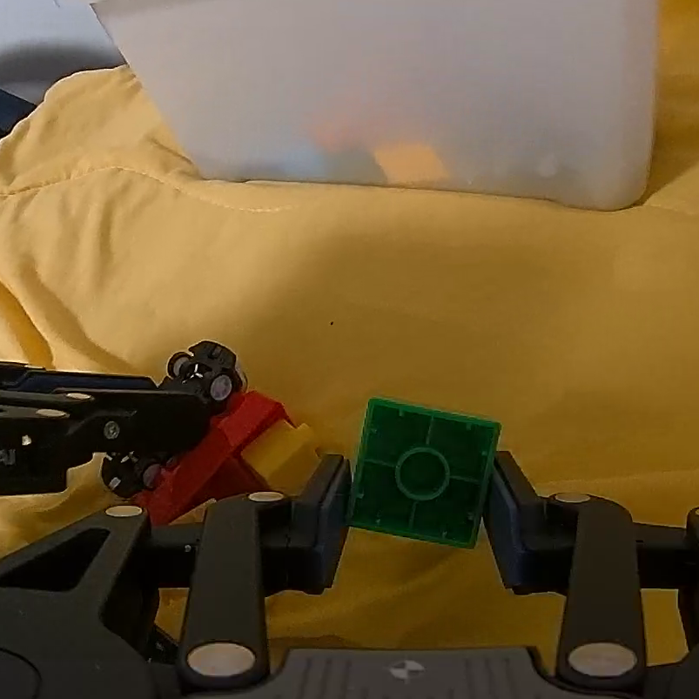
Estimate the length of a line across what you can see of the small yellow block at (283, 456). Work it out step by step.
True span ≈ 2.3 cm
Edges: (261, 479), (311, 429)
Apparent span = sqrt((311 - 261)^2 + (479 - 429)^2) = 71 px
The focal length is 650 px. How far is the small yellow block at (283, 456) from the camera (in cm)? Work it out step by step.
Depth = focal length * true span / apparent span = 650 * 2.3 / 71 = 21.1 cm
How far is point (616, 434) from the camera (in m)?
0.20
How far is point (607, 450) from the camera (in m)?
0.20
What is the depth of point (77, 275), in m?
0.30
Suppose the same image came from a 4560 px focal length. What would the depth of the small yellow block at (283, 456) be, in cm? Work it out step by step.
Depth = focal length * true span / apparent span = 4560 * 2.3 / 71 = 147.7 cm
